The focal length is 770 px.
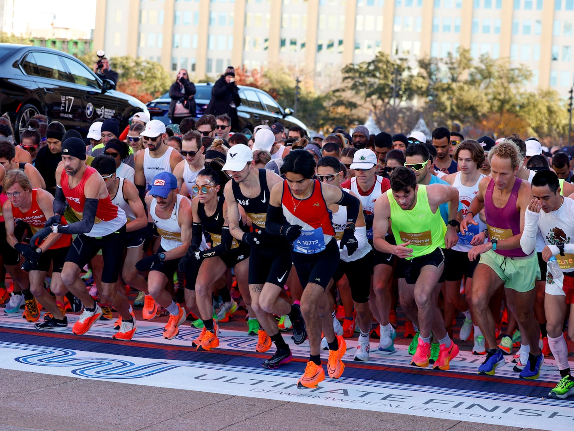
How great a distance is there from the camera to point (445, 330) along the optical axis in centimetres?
722

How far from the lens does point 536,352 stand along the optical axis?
6.80 m

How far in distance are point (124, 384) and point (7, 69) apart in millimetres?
7702

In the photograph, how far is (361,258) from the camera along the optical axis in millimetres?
7430

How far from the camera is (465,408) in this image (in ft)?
19.0

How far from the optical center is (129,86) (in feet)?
215

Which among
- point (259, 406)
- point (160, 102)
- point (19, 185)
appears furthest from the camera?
point (160, 102)

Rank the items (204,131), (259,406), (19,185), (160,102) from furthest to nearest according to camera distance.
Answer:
(160,102), (204,131), (19,185), (259,406)

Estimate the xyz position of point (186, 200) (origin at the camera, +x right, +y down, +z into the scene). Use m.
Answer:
(-1.06, -0.15, 8.09)

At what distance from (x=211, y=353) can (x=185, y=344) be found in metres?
0.50

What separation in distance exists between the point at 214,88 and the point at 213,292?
616 cm

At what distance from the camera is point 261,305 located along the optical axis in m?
6.77

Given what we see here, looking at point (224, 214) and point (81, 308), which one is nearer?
point (224, 214)

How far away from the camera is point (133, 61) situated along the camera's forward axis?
7135cm

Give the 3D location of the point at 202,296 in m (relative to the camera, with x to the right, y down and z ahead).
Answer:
(-0.84, 0.80, 7.58)

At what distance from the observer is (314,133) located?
20583 mm

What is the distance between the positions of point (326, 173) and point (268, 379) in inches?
83.0

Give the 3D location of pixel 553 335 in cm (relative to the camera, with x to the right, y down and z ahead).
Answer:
(219, 98, 634)

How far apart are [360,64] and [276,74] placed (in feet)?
33.1

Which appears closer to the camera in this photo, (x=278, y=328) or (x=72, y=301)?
(x=278, y=328)

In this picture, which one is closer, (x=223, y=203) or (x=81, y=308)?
(x=223, y=203)

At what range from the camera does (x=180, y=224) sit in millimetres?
8040

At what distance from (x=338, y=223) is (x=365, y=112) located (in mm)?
62789
